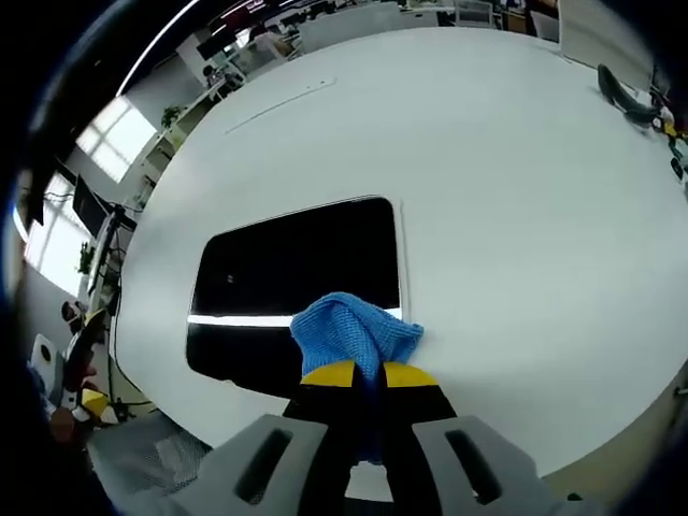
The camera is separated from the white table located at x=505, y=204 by 14.8 cm.
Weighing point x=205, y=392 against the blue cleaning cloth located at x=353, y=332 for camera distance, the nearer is the blue cleaning cloth located at x=353, y=332.
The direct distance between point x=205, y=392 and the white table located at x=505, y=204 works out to 32.2 cm.
